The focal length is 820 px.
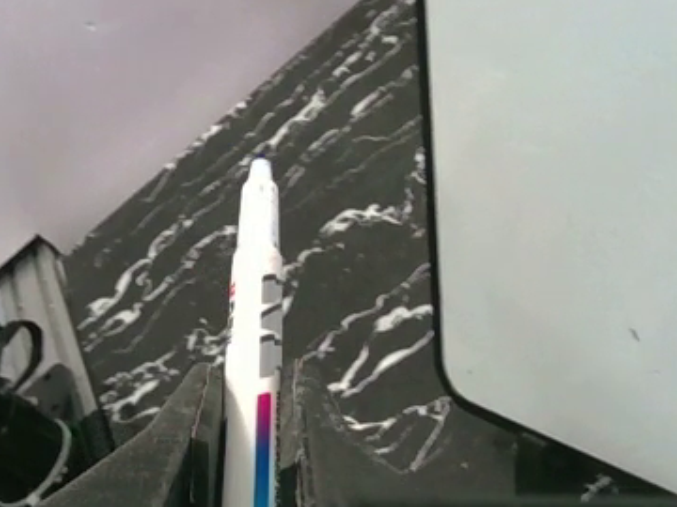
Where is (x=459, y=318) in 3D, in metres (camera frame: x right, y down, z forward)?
(0.051, 0.028, 0.350)

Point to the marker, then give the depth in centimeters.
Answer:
(256, 299), 14.9 centimeters

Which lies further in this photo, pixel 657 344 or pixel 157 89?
pixel 157 89

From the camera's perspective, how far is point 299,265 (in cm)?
53.5

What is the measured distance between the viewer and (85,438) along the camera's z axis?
0.533 metres

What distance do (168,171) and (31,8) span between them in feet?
0.583

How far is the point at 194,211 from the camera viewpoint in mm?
659

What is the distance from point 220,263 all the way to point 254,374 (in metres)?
0.456

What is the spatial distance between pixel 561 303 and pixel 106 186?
1.871ft

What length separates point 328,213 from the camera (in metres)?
0.558

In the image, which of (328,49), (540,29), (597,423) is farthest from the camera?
(328,49)

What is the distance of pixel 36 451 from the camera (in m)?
0.490

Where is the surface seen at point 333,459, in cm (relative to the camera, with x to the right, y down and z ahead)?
(-0.1, 2.5, 9.7)

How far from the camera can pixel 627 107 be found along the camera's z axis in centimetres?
26.3

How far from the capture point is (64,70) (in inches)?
28.17

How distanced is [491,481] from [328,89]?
39.9 cm

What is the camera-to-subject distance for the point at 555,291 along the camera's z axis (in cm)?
30.2

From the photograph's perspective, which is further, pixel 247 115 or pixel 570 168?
pixel 247 115
